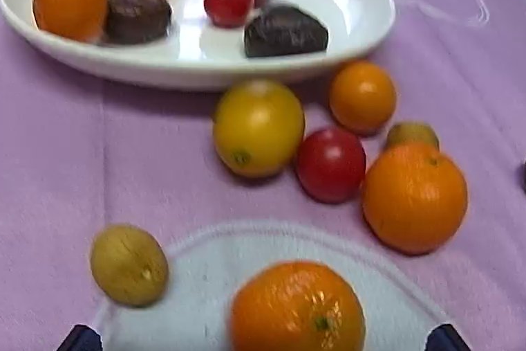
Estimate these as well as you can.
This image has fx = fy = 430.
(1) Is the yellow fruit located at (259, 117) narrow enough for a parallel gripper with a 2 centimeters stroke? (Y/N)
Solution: N
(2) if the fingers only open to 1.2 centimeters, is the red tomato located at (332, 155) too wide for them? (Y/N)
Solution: Y
